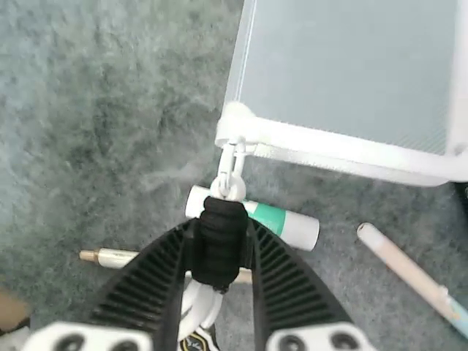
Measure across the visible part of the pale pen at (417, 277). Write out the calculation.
Actual size ≈ 1.3 cm
Edge pixels: (409, 286), (423, 271)
Size in pixels = sqrt((423 - 409)^2 + (286 - 271)^2) = 21 px
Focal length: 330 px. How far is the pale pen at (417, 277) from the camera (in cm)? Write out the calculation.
Distance from the camera = focal length * actual size / size in pixels = 330 * 1.3 / 21 = 20.4 cm
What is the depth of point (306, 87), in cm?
20.9
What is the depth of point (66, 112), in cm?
21.6
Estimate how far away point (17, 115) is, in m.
0.22
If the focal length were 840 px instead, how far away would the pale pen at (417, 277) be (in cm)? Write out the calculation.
Distance from the camera = focal length * actual size / size in pixels = 840 * 1.3 / 21 = 52.0 cm
